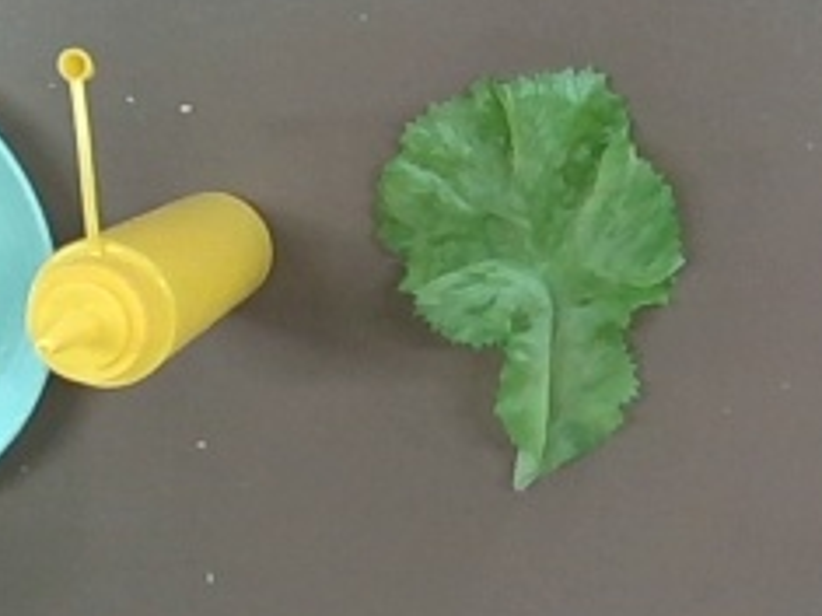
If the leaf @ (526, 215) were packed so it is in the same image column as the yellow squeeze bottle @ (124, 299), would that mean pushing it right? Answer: no
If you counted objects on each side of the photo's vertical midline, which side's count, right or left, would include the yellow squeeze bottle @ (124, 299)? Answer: left
